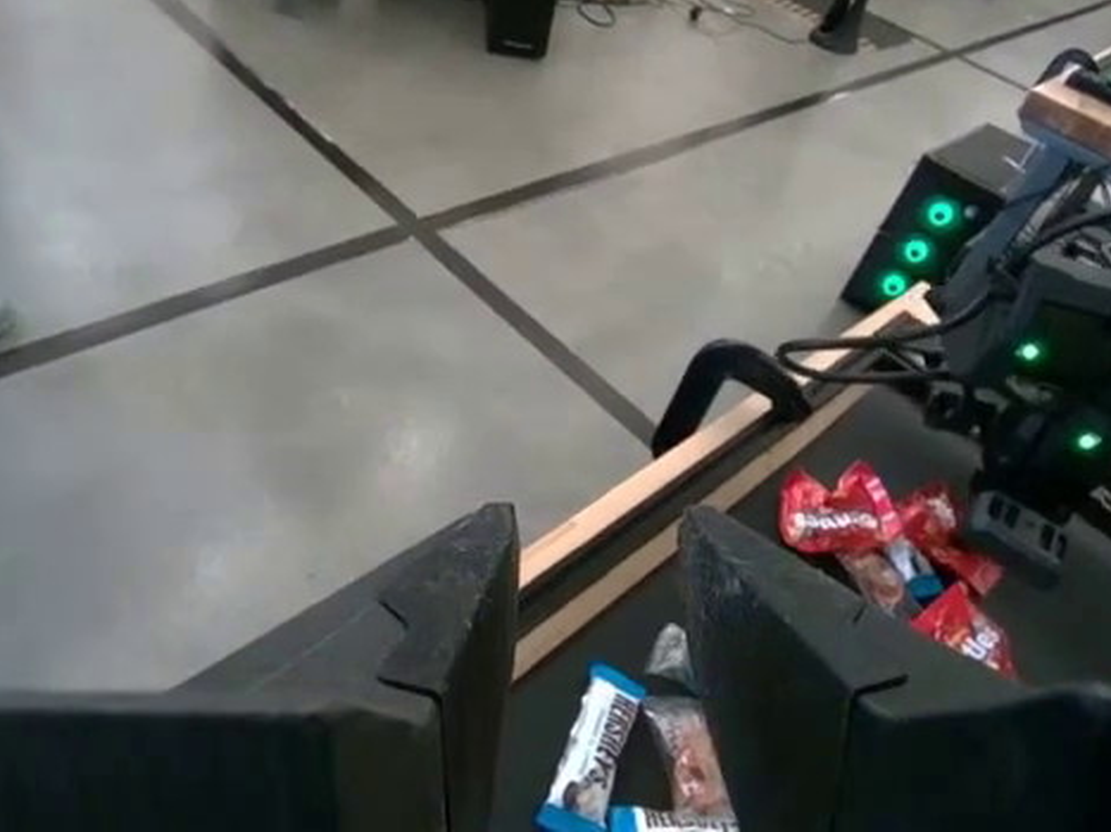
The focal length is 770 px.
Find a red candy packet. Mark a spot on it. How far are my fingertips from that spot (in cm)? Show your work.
Where the fingertips would meet: at (606, 545), depth ≈ 11.0 cm
Red candy packet: at (929, 512), depth ≈ 55.4 cm
Ahead = object depth - fingertip depth = 55.4 - 11.0 = 44.4 cm
Right of the fingertips ≈ 27.4 cm
Down from the fingertips ≈ 5.4 cm
Straight-line distance = √(ahead² + right² + down²) = √(44.4² + 27.4² + 5.4²) = 52.5 cm
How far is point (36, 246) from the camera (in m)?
1.890
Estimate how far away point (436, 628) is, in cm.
6.8
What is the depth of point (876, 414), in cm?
63.7
